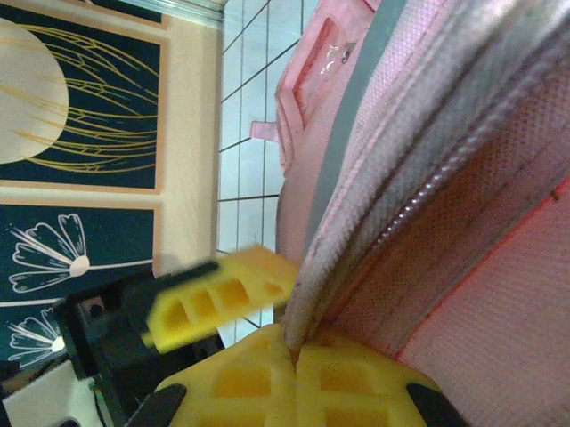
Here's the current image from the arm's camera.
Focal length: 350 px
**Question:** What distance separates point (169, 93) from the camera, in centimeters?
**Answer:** 75 cm

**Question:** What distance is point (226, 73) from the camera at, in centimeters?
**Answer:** 69 cm

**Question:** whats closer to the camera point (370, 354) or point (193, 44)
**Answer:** point (370, 354)

